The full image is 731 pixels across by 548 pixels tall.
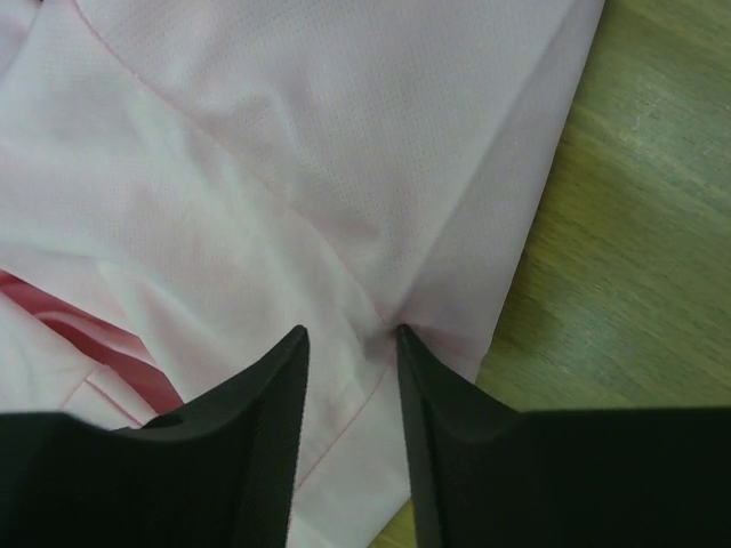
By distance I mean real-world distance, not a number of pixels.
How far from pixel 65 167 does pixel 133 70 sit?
0.054 m

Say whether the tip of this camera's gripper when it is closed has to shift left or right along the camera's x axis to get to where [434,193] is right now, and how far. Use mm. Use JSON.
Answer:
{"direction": "right", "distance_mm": 26}

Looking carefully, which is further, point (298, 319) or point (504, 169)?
point (298, 319)

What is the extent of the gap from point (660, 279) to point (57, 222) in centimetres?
21.6

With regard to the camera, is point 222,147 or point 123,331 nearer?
point 222,147

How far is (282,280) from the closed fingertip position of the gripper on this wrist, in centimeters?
3.7

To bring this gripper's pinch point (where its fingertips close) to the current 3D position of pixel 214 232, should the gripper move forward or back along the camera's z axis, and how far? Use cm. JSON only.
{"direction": "forward", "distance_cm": 2.4}

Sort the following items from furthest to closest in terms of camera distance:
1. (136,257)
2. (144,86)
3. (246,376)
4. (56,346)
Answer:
(56,346), (136,257), (144,86), (246,376)

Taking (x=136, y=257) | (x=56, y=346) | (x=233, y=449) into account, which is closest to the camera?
(x=233, y=449)

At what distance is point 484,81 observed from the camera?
0.409 feet

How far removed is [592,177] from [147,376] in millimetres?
193

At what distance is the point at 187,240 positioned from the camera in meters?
0.176

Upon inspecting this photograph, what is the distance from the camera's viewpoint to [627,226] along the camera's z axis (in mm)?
126

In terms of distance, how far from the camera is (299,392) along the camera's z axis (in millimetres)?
129

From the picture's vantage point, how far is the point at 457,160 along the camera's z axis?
0.435ft

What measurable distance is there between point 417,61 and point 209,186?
0.085m

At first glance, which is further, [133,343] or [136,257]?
[133,343]

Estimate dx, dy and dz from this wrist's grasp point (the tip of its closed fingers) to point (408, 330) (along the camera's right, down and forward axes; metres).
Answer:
(0.018, -0.003, -0.010)

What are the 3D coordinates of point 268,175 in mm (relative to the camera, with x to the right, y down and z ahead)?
(-34, -34, 152)

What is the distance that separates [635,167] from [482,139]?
0.042 m

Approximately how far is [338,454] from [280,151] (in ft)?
0.432

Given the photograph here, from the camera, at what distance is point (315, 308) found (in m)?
0.167

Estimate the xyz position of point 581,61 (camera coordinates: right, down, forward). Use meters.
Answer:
(0.056, -0.056, 0.116)

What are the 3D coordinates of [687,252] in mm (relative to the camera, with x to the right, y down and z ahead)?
(88, -7, 123)

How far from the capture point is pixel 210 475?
6.0 cm

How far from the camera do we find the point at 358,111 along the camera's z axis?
0.448 feet

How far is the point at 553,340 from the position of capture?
145mm
